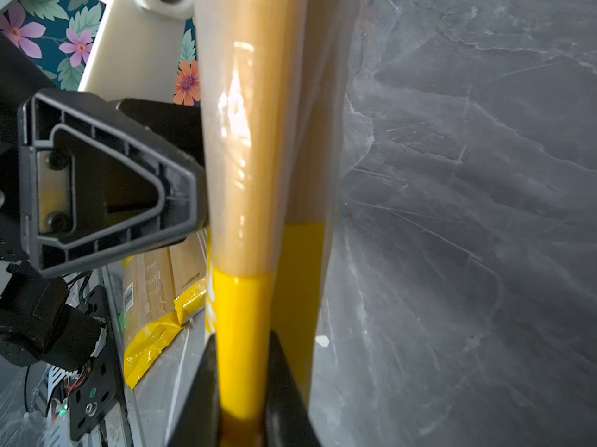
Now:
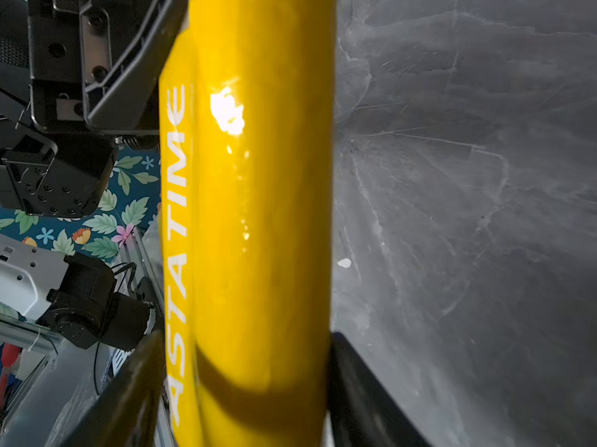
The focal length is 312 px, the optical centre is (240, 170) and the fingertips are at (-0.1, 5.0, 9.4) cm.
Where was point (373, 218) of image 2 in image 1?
[359, 299]
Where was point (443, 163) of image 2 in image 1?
[437, 262]
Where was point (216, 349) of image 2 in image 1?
out of view
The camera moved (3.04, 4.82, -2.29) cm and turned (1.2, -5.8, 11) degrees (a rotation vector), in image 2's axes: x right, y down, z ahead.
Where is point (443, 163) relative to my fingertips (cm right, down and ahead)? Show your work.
In image 1: (437, 262)
Lens distortion: small, but non-square pixels can throw off triangulation
Depth ≈ 26.4 cm
Right of the camera = (x - centre x) · depth / focal length = (443 - 240) · 26.4 / 312 = 17.2 cm
Down from the camera = (y - centre y) · depth / focal length = (163 - 170) · 26.4 / 312 = -0.6 cm
Offset = (right, down, depth) - fingertips = (17.2, -0.6, 26.4) - (-0.1, 5.0, 9.4) = (17.3, -5.6, 17.0) cm
Would closing now pinch that exact spot? no
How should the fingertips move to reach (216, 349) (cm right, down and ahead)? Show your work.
In image 1: out of view, so can't triangulate
Depth ≈ 7.6 cm
Right of the camera ≈ -0.6 cm
Down from the camera ≈ 4.1 cm
Offset = (right, down, depth) - fingertips = (-0.6, 4.1, 7.6) - (-0.1, 5.0, 9.4) = (-0.5, -0.9, -1.8) cm
Would closing now pinch that exact spot? maybe
